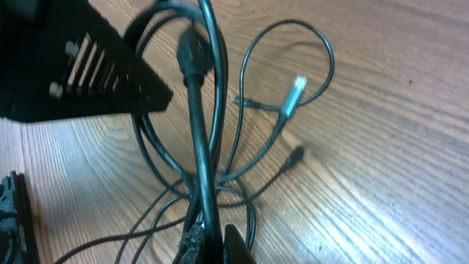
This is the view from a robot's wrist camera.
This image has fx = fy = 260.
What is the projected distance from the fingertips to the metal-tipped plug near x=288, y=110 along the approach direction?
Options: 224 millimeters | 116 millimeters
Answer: 224 millimeters
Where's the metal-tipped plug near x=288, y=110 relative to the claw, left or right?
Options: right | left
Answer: right
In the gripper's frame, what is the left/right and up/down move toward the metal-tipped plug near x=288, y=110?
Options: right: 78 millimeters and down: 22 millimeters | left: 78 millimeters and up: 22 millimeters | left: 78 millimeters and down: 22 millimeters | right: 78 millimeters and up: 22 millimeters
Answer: right: 78 millimeters and down: 22 millimeters
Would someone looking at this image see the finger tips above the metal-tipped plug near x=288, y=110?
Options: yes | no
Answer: no
